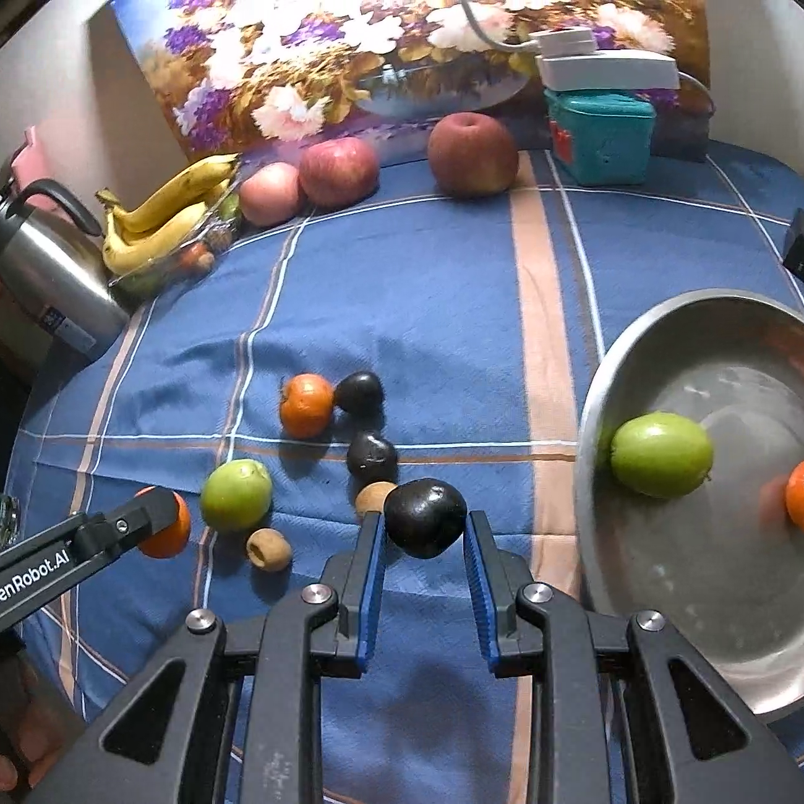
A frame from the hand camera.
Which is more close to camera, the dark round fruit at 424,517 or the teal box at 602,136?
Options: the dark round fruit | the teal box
the dark round fruit
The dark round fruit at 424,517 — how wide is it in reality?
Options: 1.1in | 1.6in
1.1in
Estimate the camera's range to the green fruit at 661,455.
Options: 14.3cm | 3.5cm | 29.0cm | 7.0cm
14.3cm
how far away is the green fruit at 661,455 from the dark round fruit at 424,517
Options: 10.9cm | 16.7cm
10.9cm
